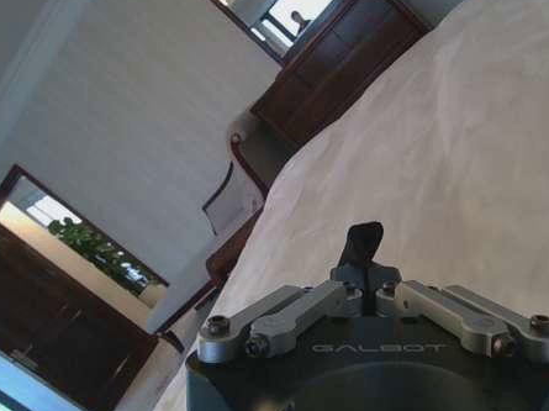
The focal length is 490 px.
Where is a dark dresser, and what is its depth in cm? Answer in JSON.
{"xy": [373, 27], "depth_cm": 287.9}
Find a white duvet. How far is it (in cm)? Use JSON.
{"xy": [543, 157], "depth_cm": 41.1}
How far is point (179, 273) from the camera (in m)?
4.407
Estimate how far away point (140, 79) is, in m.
3.724
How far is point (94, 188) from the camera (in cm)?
418.8
